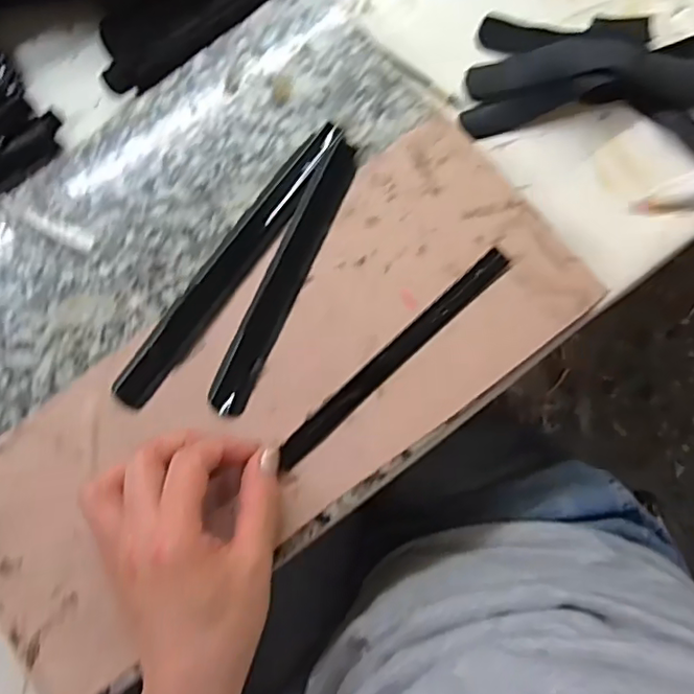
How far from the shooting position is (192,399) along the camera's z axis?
36.2cm

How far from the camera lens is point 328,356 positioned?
0.362m

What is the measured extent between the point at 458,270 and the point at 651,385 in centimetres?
82.5

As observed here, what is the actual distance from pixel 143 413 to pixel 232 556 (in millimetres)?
102

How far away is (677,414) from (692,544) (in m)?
0.200

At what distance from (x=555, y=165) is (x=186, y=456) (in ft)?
0.926

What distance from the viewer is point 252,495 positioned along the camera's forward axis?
0.336 meters

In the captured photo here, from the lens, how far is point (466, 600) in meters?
0.396

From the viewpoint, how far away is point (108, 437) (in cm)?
36.4

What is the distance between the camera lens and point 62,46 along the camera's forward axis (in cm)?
41.1

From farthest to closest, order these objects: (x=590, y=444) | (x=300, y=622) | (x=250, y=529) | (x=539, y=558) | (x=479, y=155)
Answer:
1. (x=590, y=444)
2. (x=300, y=622)
3. (x=539, y=558)
4. (x=479, y=155)
5. (x=250, y=529)

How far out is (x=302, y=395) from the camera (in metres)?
0.361

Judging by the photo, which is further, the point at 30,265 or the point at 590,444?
the point at 590,444

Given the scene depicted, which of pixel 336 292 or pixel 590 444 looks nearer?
pixel 336 292

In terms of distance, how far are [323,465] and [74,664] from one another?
0.169 metres

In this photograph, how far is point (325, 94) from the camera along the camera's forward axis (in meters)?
0.373

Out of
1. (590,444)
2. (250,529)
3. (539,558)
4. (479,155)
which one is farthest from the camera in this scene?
(590,444)

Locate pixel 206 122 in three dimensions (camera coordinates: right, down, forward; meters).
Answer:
(-0.091, -0.145, 0.376)

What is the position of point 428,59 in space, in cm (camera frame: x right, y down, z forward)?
(5.4, -19.7, 39.6)

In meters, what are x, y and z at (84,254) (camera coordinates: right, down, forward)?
(-0.163, -0.060, 0.373)

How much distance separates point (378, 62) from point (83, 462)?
11.82 inches

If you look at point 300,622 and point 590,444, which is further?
point 590,444

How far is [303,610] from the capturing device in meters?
0.473
